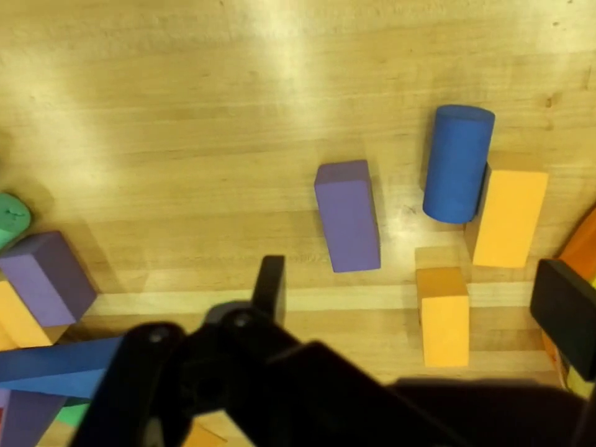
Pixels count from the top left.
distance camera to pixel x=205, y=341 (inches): 4.5
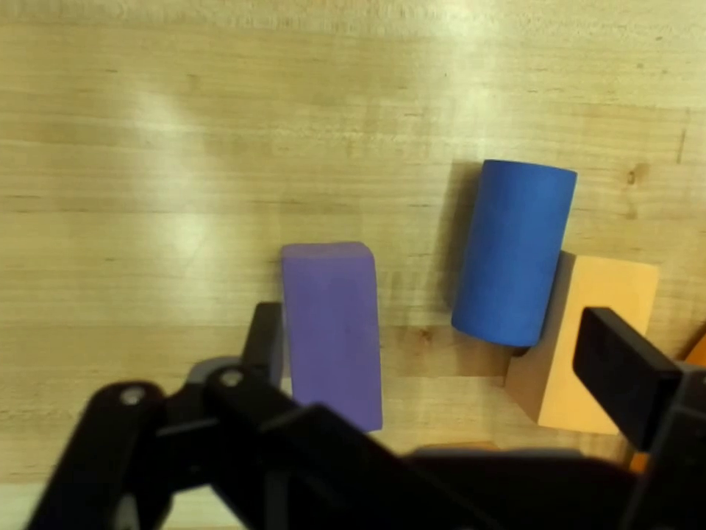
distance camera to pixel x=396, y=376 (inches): 10.4
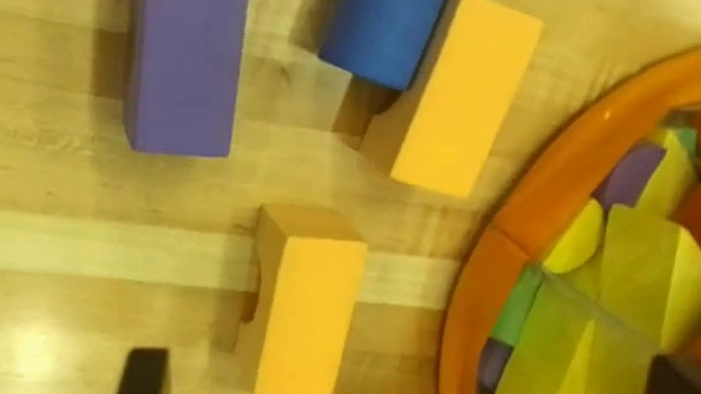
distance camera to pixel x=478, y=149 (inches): 14.3
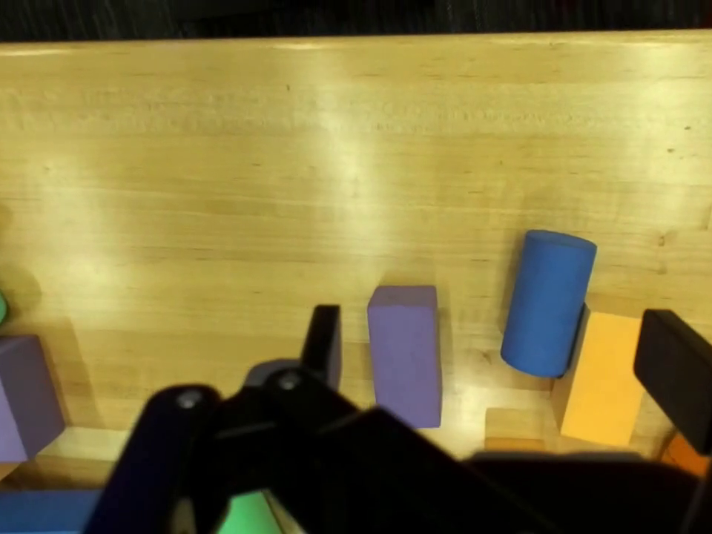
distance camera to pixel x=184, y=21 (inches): 45.3
